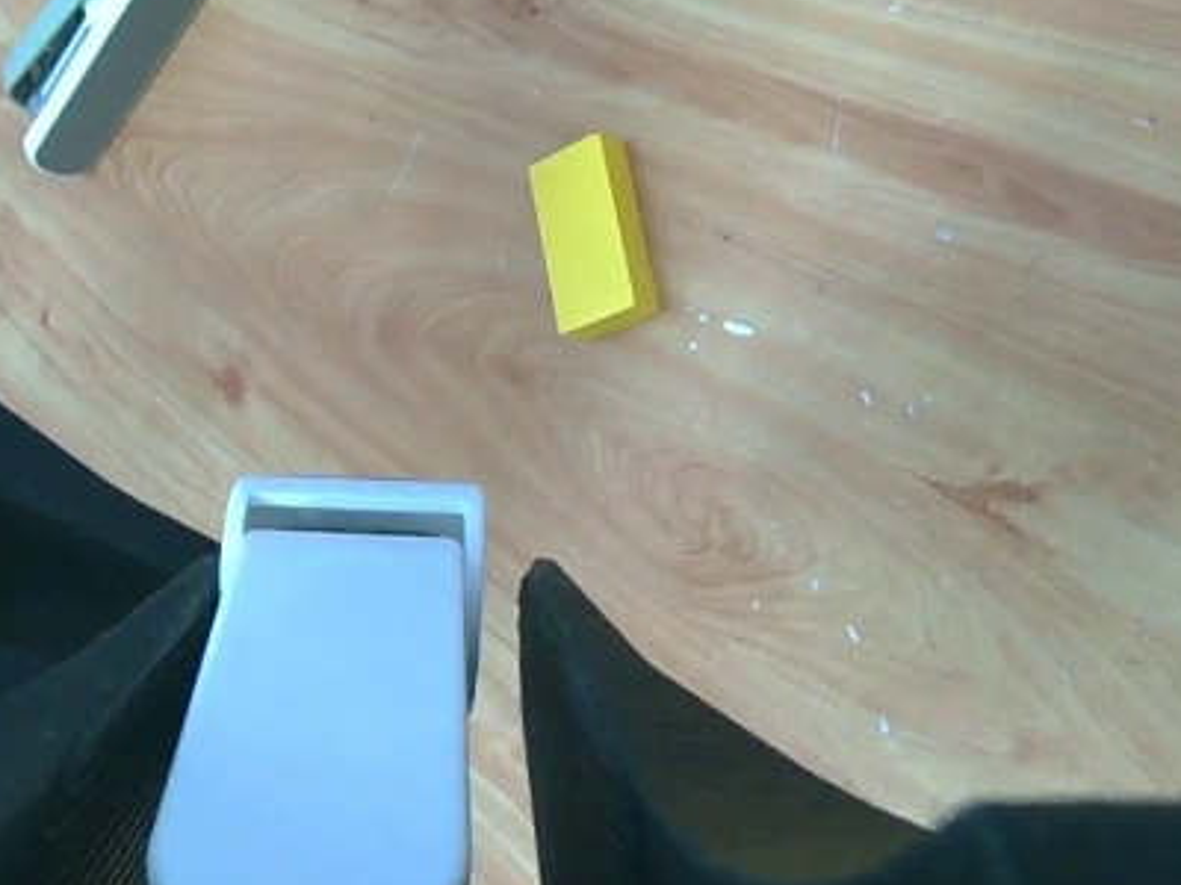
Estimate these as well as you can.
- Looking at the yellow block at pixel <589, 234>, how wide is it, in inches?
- around 1.1 inches
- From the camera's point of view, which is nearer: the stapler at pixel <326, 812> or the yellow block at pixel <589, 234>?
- the stapler
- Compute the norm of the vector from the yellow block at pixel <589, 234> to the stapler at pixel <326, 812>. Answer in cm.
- around 26.5 centimetres
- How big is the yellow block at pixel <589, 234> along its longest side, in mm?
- around 53 millimetres
